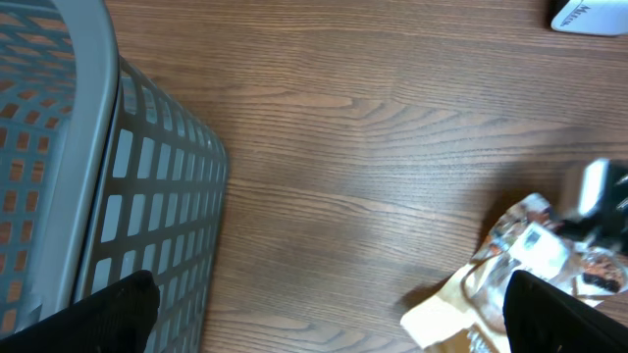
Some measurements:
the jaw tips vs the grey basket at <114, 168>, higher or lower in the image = Lower.
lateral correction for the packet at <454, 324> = Right.
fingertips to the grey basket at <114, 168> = 13.5 cm.
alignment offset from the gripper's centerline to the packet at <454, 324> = 16.1 cm right, then 23.8 cm down.
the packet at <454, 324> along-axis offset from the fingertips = 18.2 cm.
